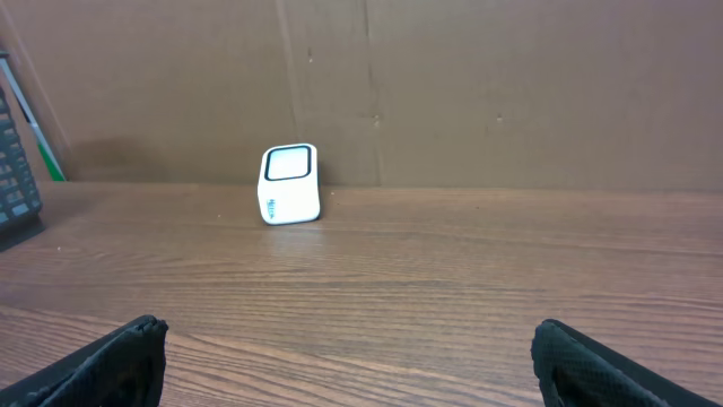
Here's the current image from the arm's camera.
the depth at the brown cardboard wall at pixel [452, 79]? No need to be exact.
Around 548 millimeters.
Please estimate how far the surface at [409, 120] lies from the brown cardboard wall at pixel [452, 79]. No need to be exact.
90 millimeters or so.
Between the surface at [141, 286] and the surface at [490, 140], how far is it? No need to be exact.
About 528 millimeters.
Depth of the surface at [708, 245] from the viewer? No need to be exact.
Maybe 408 millimeters.
